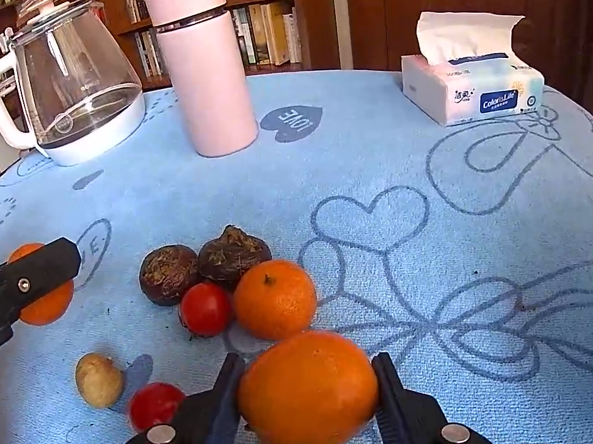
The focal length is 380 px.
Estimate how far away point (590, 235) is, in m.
0.199
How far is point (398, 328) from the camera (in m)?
0.179
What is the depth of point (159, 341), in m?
0.194
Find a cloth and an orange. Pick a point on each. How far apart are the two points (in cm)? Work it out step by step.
Cloth: pixel (449, 251), depth ≈ 20.8 cm
Orange: pixel (307, 394), depth ≈ 9.5 cm
Gap across the image ≈ 9.4 cm
Depth gap = 20.8 − 9.5 = 11.3 cm
Straight-line distance = √(gap across the image² + depth gap²) = √(9.4² + 11.3²) = 14.7 cm
